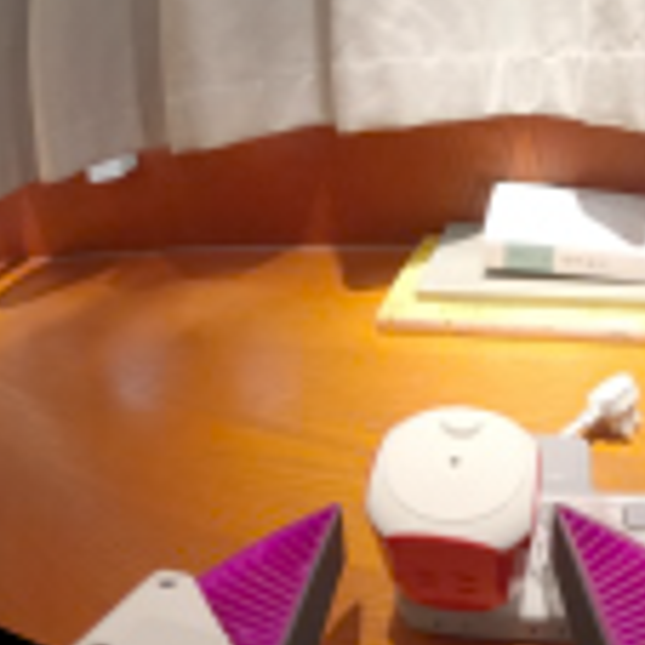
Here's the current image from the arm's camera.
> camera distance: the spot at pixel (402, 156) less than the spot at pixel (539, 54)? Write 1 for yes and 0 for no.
0
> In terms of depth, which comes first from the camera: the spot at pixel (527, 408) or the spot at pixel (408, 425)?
The spot at pixel (408, 425) is nearer the lens.
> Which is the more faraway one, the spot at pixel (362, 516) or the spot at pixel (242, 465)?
The spot at pixel (242, 465) is the more distant one.
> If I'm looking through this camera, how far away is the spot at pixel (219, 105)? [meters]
Approximately 0.502 m.
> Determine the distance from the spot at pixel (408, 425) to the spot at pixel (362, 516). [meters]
I'd say 0.127 m.
